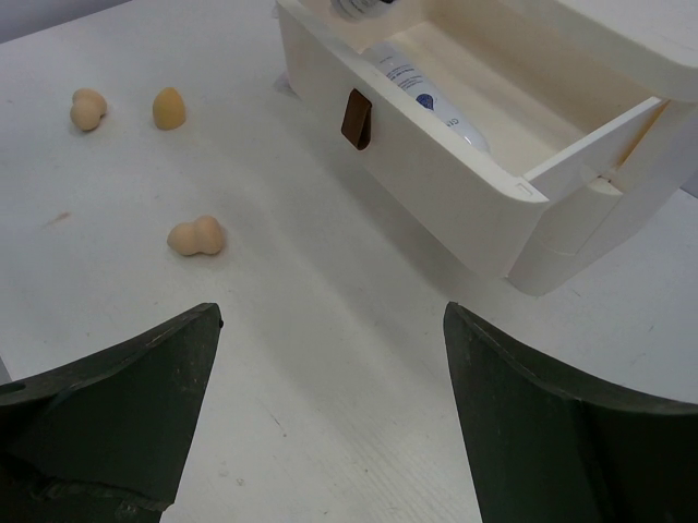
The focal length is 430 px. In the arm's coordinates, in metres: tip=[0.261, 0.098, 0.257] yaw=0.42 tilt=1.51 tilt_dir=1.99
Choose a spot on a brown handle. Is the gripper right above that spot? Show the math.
Brown handle: pixel (357, 114)
Where the gripper would land: (328, 461)
Gap right in the image ≈ 0.012 m
Gap up in the image ≈ 0.174 m
Image right, in the arm's axes = (cos(yaw), sin(yaw)) = (cos(0.42), sin(0.42)) = (0.913, 0.408)
Image up, in the arm's axes = (-sin(yaw), cos(yaw)) = (-0.408, 0.913)
Move = gap right × image right + gap up × image up = 0.012 × (0.913, 0.408) + 0.174 × (-0.408, 0.913) = (-0.060, 0.164) m
Goal = tip + move = (0.261, 0.098) + (-0.060, 0.164) = (0.201, 0.262) m
Distance to move = √((-0.060)² + 0.164²) = 0.175 m
Lined up (within 0.02 m)? 0.175 ≥ 0.02, so no
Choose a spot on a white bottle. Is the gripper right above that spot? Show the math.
White bottle: pixel (390, 62)
Where the gripper would land: (328, 461)
Gap right in the image ≈ 0.037 m
Gap up in the image ≈ 0.228 m
Image right, in the arm's axes = (cos(yaw), sin(yaw)) = (cos(0.42), sin(0.42)) = (0.913, 0.408)
Image up, in the arm's axes = (-sin(yaw), cos(yaw)) = (-0.408, 0.913)
Move = gap right × image right + gap up × image up = 0.037 × (0.913, 0.408) + 0.228 × (-0.408, 0.913) = (-0.059, 0.223) m
Goal = tip + move = (0.261, 0.098) + (-0.059, 0.223) = (0.202, 0.321) m
Distance to move = √((-0.059)² + 0.223²) = 0.231 m
Lined up (within 0.02 m)? 0.231 ≥ 0.02, so no
